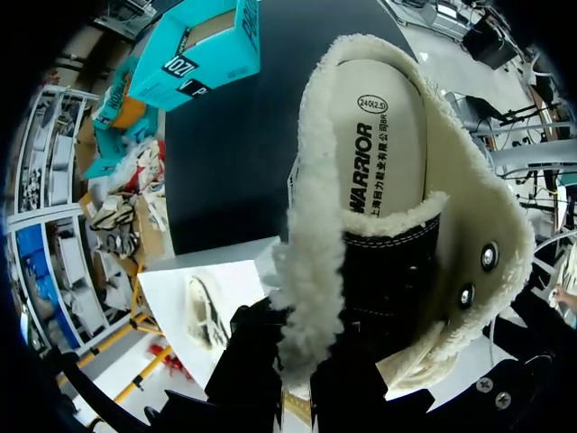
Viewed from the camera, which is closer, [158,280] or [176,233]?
[158,280]

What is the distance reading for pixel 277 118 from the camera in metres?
0.346

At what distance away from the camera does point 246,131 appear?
359mm

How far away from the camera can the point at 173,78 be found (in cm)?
25.5

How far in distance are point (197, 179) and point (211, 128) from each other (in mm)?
123

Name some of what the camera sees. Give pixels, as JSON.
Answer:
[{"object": "shoe", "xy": [396, 262]}]

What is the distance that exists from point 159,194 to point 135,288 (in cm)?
93.0

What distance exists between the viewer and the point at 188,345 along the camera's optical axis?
360 mm

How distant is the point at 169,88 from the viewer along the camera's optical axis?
11.21 inches

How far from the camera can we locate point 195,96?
359 millimetres

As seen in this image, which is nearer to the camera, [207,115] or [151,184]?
[207,115]

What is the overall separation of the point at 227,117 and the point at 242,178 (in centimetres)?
14.8

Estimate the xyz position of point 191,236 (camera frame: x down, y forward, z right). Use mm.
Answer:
(37, 411, -245)

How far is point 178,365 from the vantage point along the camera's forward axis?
3.313ft

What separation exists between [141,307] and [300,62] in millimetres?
2277

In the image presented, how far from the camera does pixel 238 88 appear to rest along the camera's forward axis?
1.139 ft

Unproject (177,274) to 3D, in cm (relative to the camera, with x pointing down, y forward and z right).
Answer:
(13.5, 40.5, -29.4)

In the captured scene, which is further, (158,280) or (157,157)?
(157,157)
